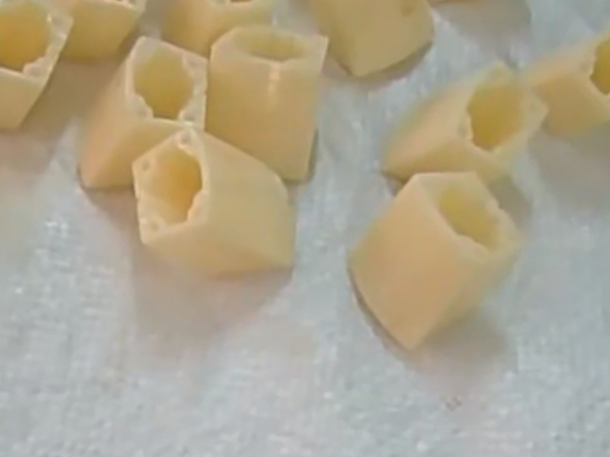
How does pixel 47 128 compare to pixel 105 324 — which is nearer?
pixel 105 324

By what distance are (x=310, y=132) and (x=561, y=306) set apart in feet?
0.33

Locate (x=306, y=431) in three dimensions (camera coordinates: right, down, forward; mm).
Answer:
(1, 58, 292)

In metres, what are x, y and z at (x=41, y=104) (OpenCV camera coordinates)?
(-0.091, -0.043, 0.355)

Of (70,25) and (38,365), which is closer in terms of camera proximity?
(38,365)

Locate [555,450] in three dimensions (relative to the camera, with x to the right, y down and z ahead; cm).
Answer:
(7.1, 6.3, 29.0)

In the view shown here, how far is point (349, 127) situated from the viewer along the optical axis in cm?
35.7

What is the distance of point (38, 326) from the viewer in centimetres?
30.8

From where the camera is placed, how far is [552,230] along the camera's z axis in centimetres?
33.8

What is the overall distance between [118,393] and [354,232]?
91 mm

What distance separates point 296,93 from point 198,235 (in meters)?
0.07

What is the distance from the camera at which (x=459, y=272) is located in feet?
0.96

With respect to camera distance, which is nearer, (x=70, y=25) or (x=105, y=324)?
(x=105, y=324)

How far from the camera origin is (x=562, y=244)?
1.097 feet

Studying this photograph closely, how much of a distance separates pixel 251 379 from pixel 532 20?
185 mm

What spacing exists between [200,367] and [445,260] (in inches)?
3.12

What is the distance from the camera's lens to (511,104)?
12.95 inches

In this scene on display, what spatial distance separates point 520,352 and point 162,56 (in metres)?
0.15

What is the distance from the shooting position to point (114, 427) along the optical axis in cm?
29.3

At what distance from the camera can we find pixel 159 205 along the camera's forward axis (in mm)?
306

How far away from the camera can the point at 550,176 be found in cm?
35.0
